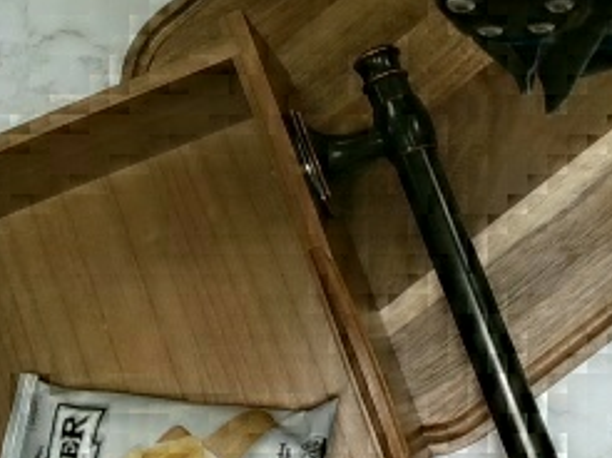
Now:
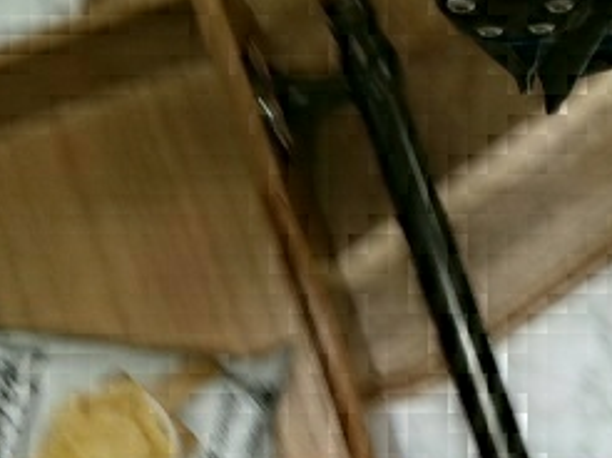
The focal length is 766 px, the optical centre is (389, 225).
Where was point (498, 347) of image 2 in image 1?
[538, 386]
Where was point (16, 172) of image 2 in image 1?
[72, 234]
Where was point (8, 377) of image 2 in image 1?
[74, 437]
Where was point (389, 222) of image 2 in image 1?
[427, 281]
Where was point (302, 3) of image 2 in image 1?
[333, 63]
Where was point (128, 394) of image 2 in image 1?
[188, 452]
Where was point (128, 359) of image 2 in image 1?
[187, 418]
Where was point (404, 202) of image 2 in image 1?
[443, 260]
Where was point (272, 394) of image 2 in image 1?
[325, 448]
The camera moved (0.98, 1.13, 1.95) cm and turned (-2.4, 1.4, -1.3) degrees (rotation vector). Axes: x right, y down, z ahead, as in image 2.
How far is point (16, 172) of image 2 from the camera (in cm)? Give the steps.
Same point in image 1: (72, 234)
Lens distortion: small
Corrected for the turn = (72, 234) rotated by (2.4, -1.4, 1.3) degrees = (50, 194)
Shift in x = 50 - 16 = 34 px
Pixels from centre = 50 - 389 = -339 px
Depth = (focal length · move right - pixels from centre · move ahead) / shift = (766 · 0.98 - (-339) · 1.95) / 34 = (750.68 - (-661.05)) / 34 = 1411.73 / 34 = 41.5 cm
